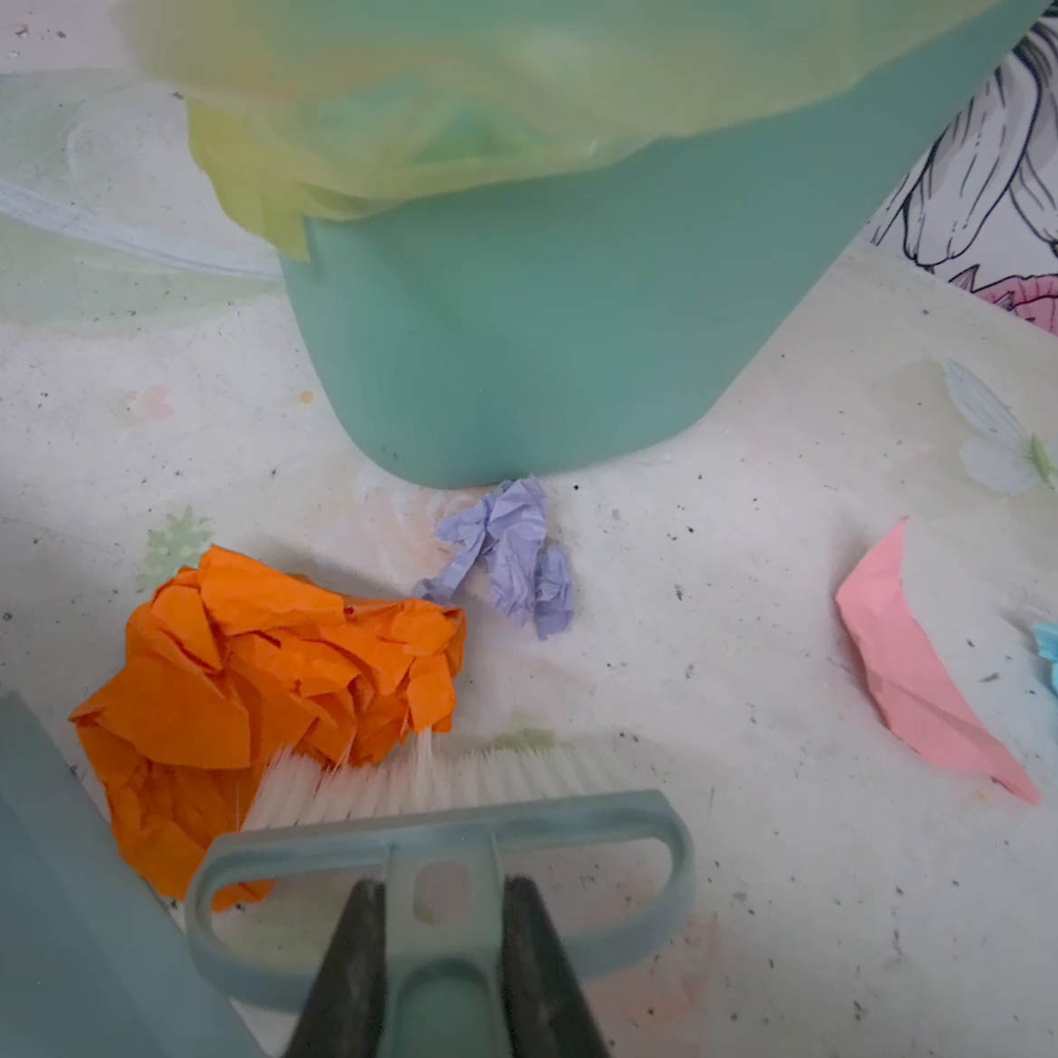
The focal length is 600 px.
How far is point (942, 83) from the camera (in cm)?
14.5
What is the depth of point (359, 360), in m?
0.194
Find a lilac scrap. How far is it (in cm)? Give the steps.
Pixel: (494, 529)
Edges: (438, 524), (568, 569)
Apparent span = sqrt((568 - 438)^2 + (569 - 524)^2) = 138 px
Real span: about 5.2 cm
Distance = focal length * real span / apparent span = 600 * 5.2 / 138 = 22.6 cm
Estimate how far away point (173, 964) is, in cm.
16.4
